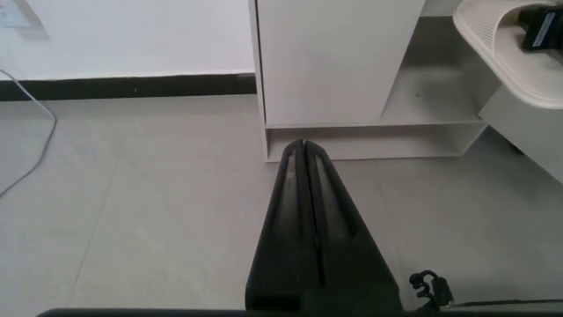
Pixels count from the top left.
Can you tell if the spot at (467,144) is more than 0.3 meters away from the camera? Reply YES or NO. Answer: YES
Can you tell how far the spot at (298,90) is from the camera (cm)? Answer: 53.4 centimeters
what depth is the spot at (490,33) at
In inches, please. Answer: 13.3 inches
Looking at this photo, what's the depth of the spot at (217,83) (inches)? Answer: 32.3 inches
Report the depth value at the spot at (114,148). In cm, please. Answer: 74.6 centimeters
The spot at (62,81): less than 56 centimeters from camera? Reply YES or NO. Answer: NO
